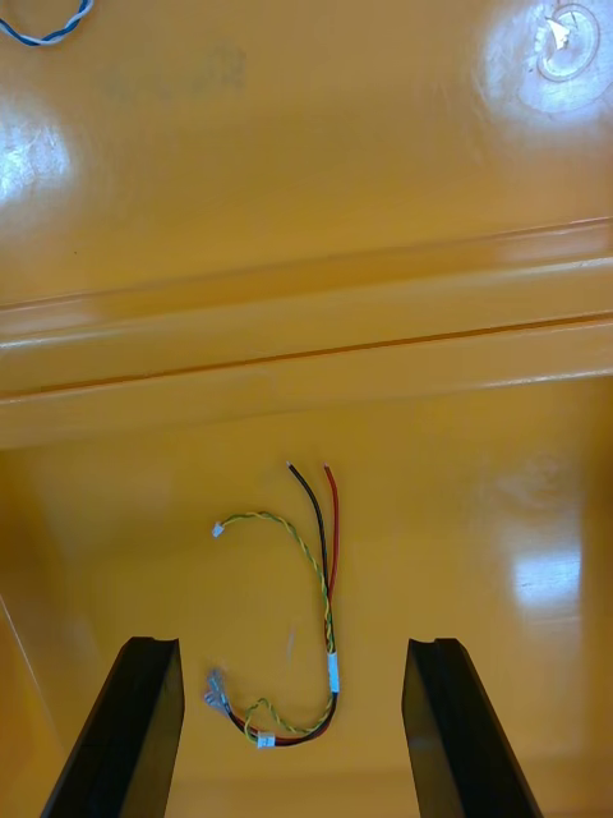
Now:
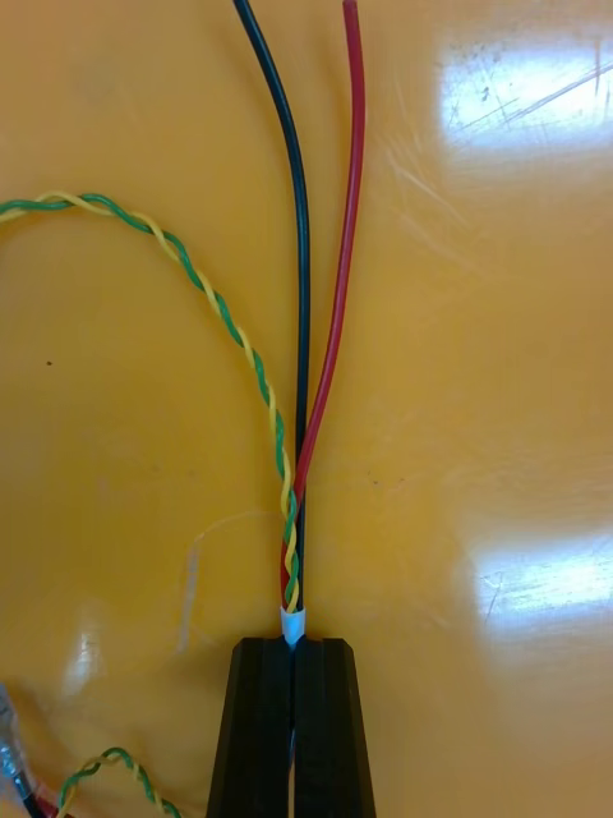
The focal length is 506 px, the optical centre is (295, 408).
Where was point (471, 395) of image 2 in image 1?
[421, 573]
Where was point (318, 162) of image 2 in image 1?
[362, 499]
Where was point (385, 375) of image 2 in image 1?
[386, 565]
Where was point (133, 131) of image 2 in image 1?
[297, 490]
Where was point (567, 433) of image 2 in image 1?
[462, 587]
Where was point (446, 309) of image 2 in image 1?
[410, 544]
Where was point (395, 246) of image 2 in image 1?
[390, 524]
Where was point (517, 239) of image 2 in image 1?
[438, 522]
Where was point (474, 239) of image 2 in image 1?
[421, 522]
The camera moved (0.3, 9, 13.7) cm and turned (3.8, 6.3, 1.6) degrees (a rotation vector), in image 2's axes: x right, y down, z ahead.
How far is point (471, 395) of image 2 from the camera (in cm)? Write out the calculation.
Match in image 1: (421, 573)
Lens distortion: small
Corrected for the turn = (421, 573) rotated by (-3.8, -6.3, -1.6) degrees = (371, 604)
Shift in y = 604 - 395 = 209 px
Pixels from centre = 604 - 408 = 196 px
Depth = (focal length * move down - pixels from centre * move ahead) / shift = (506 * 9 - 196 * 13.7) / 209 = (4554 - 2685.2) / 209 = 1868.8 / 209 = 8.9 cm
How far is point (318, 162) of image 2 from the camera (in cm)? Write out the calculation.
Match in image 1: (362, 499)
Lens distortion: small
Corrected for the turn = (362, 499) rotated by (-3.8, -6.3, -1.6) degrees = (310, 532)
Shift in y = 532 - 162 = 370 px
Pixels from centre = 532 - 408 = 124 px
Depth = (focal length * move down - pixels from centre * move ahead) / shift = (506 * 9 - 124 * 13.7) / 370 = (4554 - 1698.8) / 370 = 2855.2 / 370 = 7.7 cm
